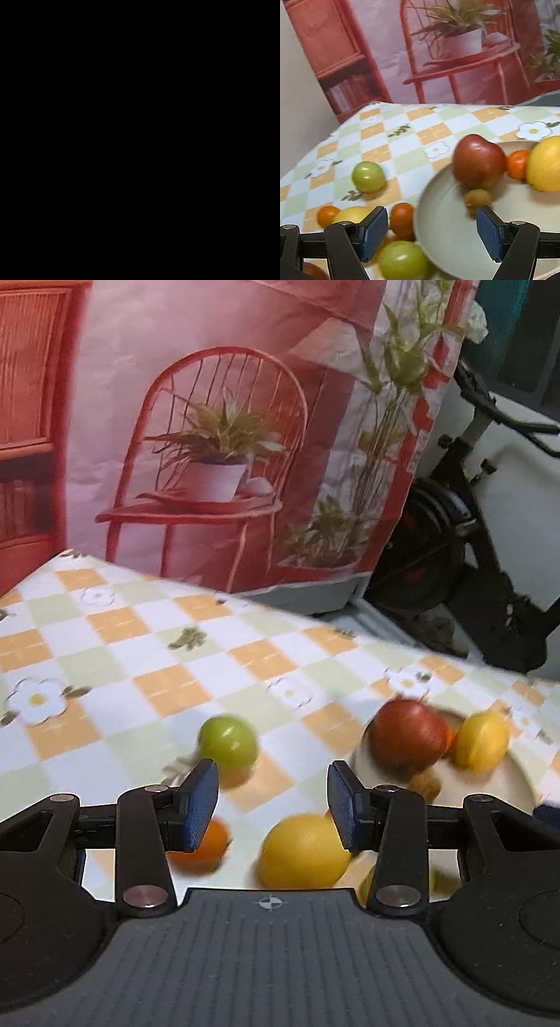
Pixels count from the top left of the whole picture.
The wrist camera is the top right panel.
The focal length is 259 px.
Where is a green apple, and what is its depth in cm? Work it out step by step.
Pixel: (368, 177)
Edge pixels: (369, 161), (369, 194)
Span in the image = 194 - 161 = 33 px
Real span ~ 4.8 cm
Distance from the camera = focal length * real span / span in the image = 259 * 4.8 / 33 = 37.7 cm
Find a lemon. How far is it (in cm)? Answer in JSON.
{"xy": [552, 165], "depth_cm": 23.8}
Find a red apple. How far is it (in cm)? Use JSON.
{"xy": [478, 163], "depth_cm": 27.1}
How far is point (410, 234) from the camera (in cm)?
28.0
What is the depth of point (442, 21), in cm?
79.8
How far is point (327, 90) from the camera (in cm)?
83.1
